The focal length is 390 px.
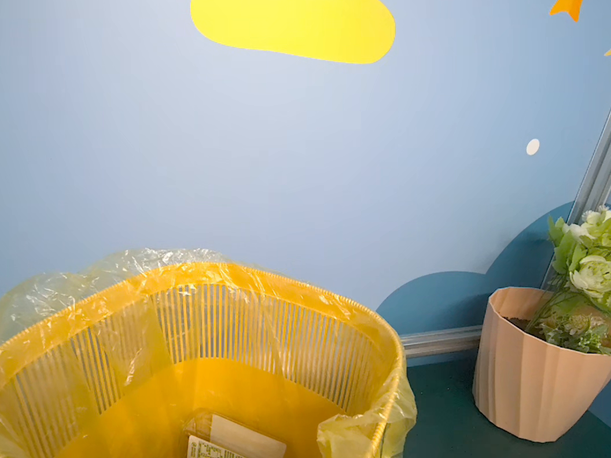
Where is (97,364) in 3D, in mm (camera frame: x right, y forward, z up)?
(-164, 290, -100)

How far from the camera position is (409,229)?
0.64 metres

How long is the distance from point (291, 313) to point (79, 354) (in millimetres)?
172

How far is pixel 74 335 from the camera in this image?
0.887 feet

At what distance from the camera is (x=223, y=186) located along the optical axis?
1.677 ft

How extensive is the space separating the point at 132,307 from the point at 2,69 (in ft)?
0.88

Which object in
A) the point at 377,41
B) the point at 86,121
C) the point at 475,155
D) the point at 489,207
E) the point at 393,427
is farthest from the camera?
the point at 489,207

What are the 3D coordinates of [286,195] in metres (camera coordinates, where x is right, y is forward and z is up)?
(-0.028, 0.546, 0.037)

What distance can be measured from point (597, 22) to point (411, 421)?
646 millimetres

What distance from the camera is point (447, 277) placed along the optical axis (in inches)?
27.71

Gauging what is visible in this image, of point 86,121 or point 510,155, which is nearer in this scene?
point 86,121

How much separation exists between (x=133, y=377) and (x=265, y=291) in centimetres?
13.4

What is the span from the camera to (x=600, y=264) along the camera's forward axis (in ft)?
1.77

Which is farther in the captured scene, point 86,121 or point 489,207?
point 489,207

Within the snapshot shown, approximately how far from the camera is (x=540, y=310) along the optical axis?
0.64m

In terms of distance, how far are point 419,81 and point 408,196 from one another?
0.15m

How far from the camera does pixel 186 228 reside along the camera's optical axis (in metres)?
0.51

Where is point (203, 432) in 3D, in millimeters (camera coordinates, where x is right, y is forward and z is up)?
(-108, 383, -201)

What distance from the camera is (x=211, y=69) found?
461 mm

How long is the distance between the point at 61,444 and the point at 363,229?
1.513 ft

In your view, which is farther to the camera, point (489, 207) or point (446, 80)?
point (489, 207)

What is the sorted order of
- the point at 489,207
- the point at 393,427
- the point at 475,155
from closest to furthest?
1. the point at 393,427
2. the point at 475,155
3. the point at 489,207

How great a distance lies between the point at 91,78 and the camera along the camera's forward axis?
16.71 inches
